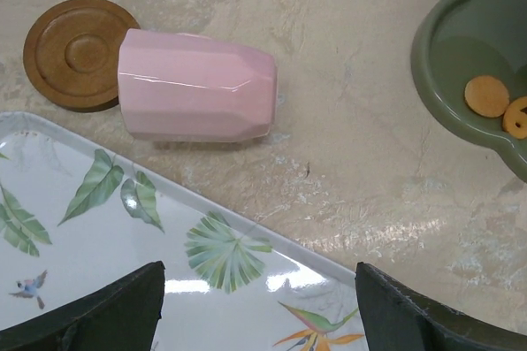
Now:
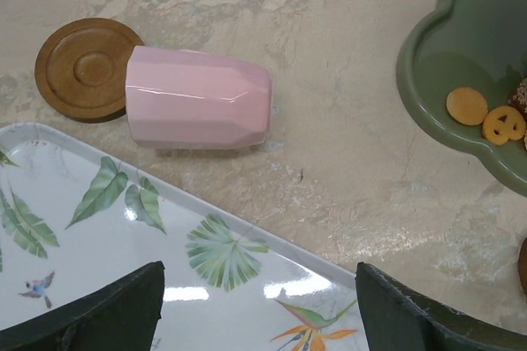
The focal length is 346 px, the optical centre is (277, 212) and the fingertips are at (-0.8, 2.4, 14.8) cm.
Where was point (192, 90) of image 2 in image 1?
[191, 78]
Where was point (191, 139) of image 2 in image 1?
[190, 131]
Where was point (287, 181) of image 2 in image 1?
[293, 176]
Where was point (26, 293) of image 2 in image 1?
[18, 294]
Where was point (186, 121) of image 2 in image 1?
[184, 112]
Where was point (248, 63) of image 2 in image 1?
[252, 48]
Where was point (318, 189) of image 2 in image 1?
[326, 185]
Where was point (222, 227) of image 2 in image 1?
[223, 225]
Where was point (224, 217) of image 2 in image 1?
[225, 215]
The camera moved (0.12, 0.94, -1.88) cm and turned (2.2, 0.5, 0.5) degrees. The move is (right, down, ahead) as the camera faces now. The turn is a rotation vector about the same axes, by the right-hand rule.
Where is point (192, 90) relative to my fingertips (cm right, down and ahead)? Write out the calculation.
Same point in image 1: (191, 78)
Lens distortion: small
Without the rotation = (191, 78) rotated by (-2.2, -0.5, -0.5) degrees = (188, 94)
Disparity in x = 188 − 192 = -4 px, too small to triangulate
Depth ≈ 26.2 cm
Right of the camera = (x − centre x) × depth ÷ focal length = (192 − 277) × 26.2 ÷ 346 = -6.4 cm
Down from the camera = (y − centre y) × depth ÷ focal length = (90 − 212) × 26.2 ÷ 346 = -9.2 cm
Offset = (right, down, depth) − fingertips = (-6.4, -9.2, 26.2) − (-0.8, 2.4, 14.8) = (-5.6, -11.6, 11.4) cm
Between the fingers? no
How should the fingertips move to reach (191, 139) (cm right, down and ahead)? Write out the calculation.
Same point in image 1: (190, 131)
Lens distortion: small
Without the rotation = (190, 131) rotated by (-2.2, -0.5, -0.5) degrees = (187, 145)
Disparity in y = 145 − 139 = 6 px, too small to triangulate
Depth ≈ 28.3 cm
Right of the camera = (x − centre x) × depth ÷ focal length = (191 − 277) × 28.3 ÷ 346 = -7.0 cm
Down from the camera = (y − centre y) × depth ÷ focal length = (139 − 212) × 28.3 ÷ 346 = -6.0 cm
Offset = (right, down, depth) − fingertips = (-7.0, -6.0, 28.3) − (-0.8, 2.4, 14.8) = (-6.2, -8.4, 13.5) cm
Between the fingers? no
